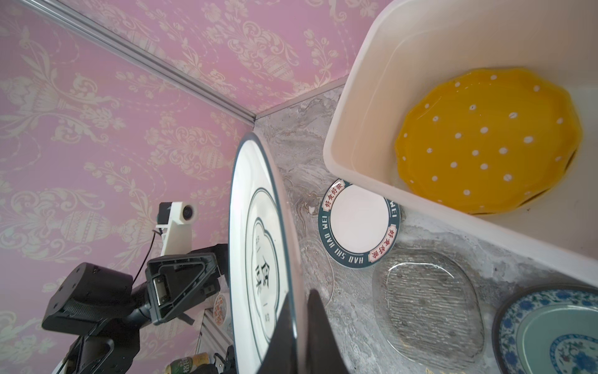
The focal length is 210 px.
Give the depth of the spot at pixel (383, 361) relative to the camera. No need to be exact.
From where the picture was taken, the spot at pixel (383, 361) is about 34 cm away.
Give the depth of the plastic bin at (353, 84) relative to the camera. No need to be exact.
From where the picture was taken, the plastic bin at (353, 84) is about 29 cm away.
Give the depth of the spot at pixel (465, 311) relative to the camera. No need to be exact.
From where the picture was taken, the spot at pixel (465, 311) is about 29 cm away.
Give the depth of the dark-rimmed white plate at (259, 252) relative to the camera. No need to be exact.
From where the picture was taken, the dark-rimmed white plate at (259, 252) is about 15 cm away.
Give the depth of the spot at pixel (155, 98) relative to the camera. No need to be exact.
From where the picture was taken, the spot at pixel (155, 98) is about 68 cm away.
